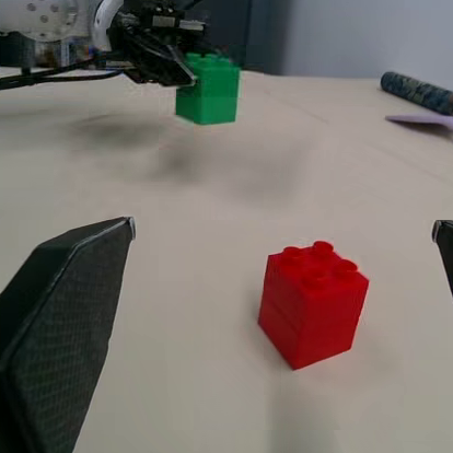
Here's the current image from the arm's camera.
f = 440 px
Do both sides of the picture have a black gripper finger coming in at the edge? Yes, one on each side.
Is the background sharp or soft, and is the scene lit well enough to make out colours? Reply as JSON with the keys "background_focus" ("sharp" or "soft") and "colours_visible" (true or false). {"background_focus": "soft", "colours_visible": true}
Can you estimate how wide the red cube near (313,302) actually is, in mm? Around 43 millimetres, I'd say.
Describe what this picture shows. A red toy brick with studs on top sits on a pale surface between two black gripper fingers, while a robot arm in the background is at a green toy brick.
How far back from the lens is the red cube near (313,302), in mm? The camera is 163 millimetres from the red cube near (313,302).
